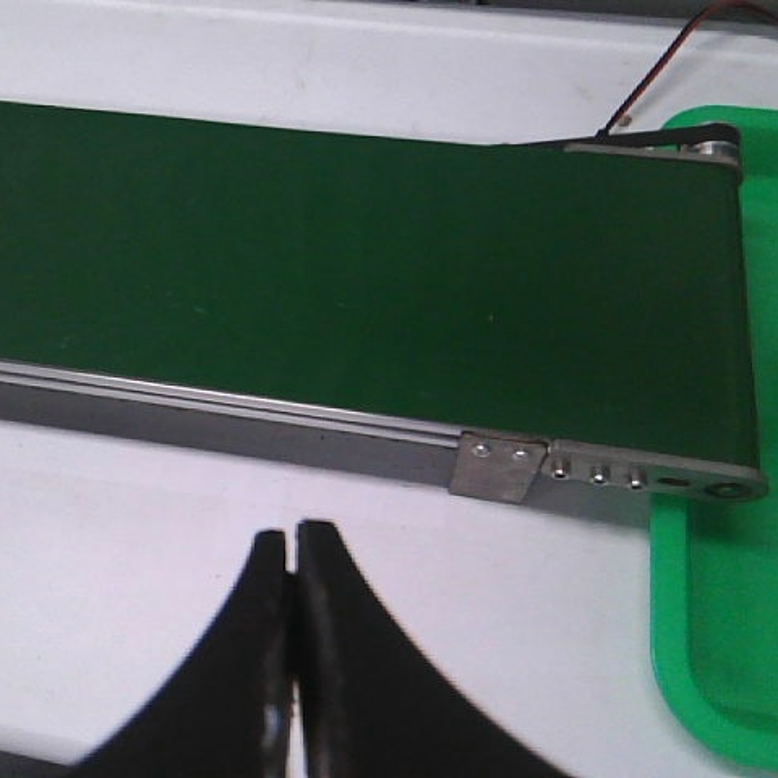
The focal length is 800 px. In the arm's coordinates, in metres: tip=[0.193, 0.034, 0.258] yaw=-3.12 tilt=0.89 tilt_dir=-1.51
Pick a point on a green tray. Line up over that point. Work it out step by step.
Green tray: pixel (733, 566)
Where the gripper would land: (347, 749)
Error right in the picture: about 0.168 m
Error up in the picture: about 0.067 m
Picture right, in the arm's axes = (cos(yaw), sin(yaw)) = (cos(-3.12), sin(-3.12)) = (-1.000, -0.022)
Picture up, in the arm's axes = (-sin(yaw), cos(yaw)) = (0.022, -1.000)
Move = error right * picture right + error up * picture up = 0.168 * (-1.000, -0.022) + 0.067 * (0.022, -1.000) = (-0.167, -0.071) m
Target = tip + move = (0.193, 0.034) + (-0.167, -0.071) = (0.026, -0.037) m
Length of the move = sqrt((-0.167)^2 + (-0.071)^2) = 0.181 m
Lined up before moving (within 0.02 m)? 0.181 >= 0.02, so no
